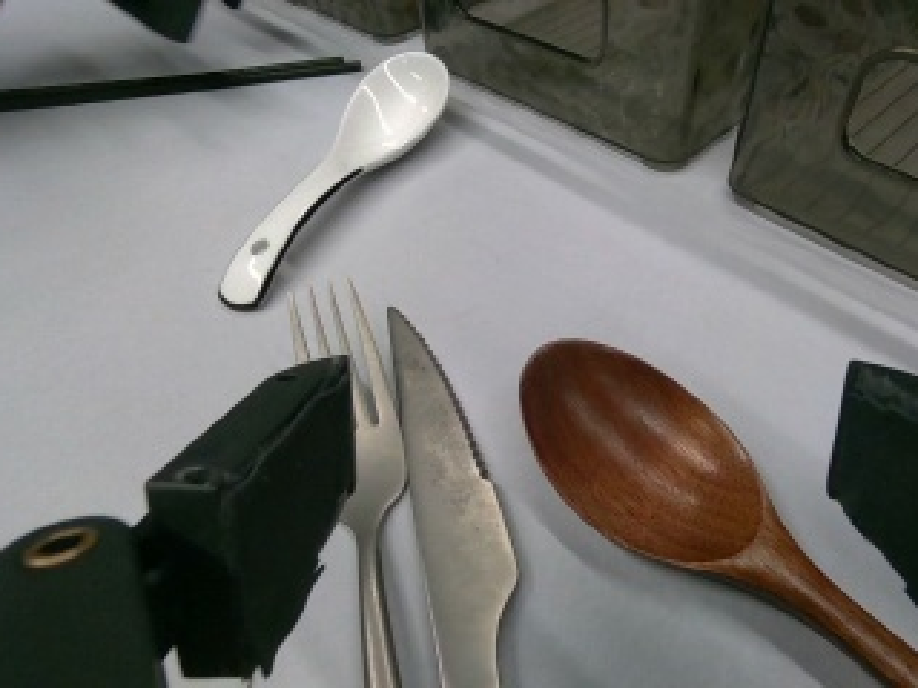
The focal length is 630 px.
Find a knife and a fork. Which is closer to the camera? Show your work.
Knife: pixel (469, 563), depth ≈ 13.9 cm
Fork: pixel (377, 422), depth ≈ 16.6 cm
Comparison: 13.9 < 16.6
Closer: knife
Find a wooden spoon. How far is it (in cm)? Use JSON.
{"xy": [646, 465], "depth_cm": 14.3}
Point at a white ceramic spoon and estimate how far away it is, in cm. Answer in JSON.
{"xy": [394, 110], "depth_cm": 24.8}
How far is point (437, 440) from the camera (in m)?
0.16
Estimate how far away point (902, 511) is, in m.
0.08
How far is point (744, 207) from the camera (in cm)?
21.7
